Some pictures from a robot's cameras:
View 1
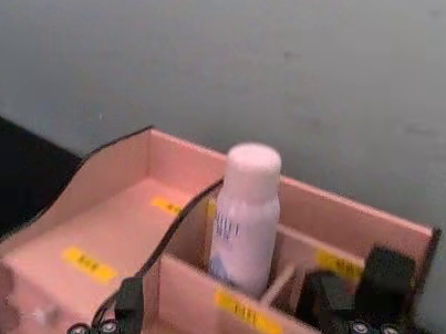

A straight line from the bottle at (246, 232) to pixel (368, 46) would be 20.2 centimeters long.
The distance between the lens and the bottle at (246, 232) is 28.4 centimeters.
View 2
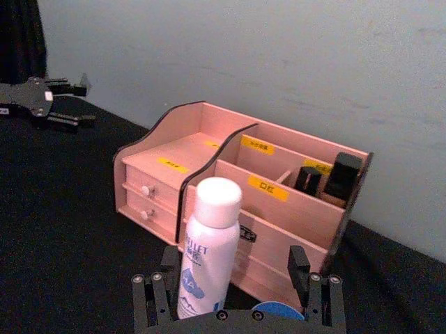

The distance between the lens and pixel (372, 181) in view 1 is 41.2 centimeters.
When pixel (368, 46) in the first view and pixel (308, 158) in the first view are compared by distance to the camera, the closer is pixel (368, 46) in the first view.
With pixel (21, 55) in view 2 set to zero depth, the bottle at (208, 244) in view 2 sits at -61.4 centimeters.
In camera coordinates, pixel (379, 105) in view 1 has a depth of 38.4 centimeters.
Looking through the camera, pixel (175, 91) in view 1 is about 51.4 centimeters away.
